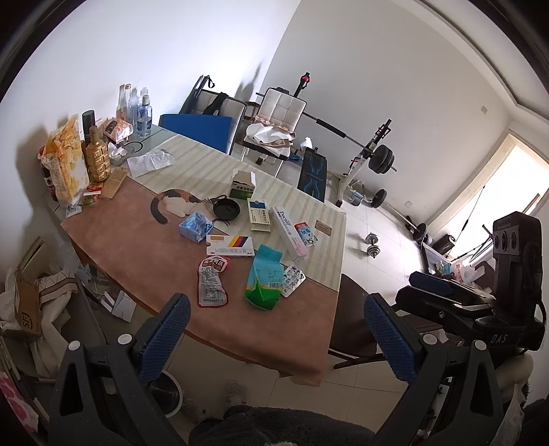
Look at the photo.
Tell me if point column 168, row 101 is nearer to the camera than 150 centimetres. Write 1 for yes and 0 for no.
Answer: 1
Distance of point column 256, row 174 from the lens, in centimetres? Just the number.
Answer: 86.0
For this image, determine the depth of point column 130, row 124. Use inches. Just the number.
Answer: 27.2
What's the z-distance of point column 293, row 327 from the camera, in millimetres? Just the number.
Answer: 529
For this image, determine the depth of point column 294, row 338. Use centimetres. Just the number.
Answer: 51.0
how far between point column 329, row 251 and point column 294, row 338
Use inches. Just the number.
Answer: 13.7
